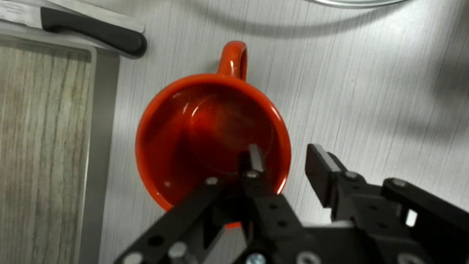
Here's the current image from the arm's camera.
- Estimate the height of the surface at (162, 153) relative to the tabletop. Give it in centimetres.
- Measured up from the tabletop, the surface at (162, 153) is at 6.1 centimeters.
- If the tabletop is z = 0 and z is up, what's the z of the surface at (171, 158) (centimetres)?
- The surface at (171, 158) is 5.3 centimeters above the tabletop.
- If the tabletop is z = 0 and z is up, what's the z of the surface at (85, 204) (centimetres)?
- The surface at (85, 204) is 2.6 centimeters above the tabletop.
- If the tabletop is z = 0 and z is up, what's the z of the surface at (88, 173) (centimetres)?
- Relative to the tabletop, the height of the surface at (88, 173) is 2.5 centimeters.
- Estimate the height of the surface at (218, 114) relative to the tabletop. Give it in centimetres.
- Relative to the tabletop, the height of the surface at (218, 114) is 2.3 centimeters.
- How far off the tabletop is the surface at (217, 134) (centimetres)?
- Measured up from the tabletop, the surface at (217, 134) is at 2.2 centimeters.
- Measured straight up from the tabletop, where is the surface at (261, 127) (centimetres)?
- Measured up from the tabletop, the surface at (261, 127) is at 2.3 centimeters.
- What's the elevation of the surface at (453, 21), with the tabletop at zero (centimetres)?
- Measured up from the tabletop, the surface at (453, 21) is at 0.0 centimeters.
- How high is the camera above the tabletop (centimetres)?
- The lens's height over the tabletop is 22.7 centimeters.
